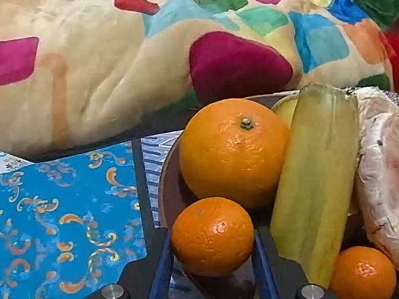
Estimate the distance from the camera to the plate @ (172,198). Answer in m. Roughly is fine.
0.17 m

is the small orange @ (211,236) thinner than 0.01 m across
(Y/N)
N

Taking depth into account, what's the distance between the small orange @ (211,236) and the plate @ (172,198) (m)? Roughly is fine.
0.07 m

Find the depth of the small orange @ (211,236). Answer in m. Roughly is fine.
0.10 m

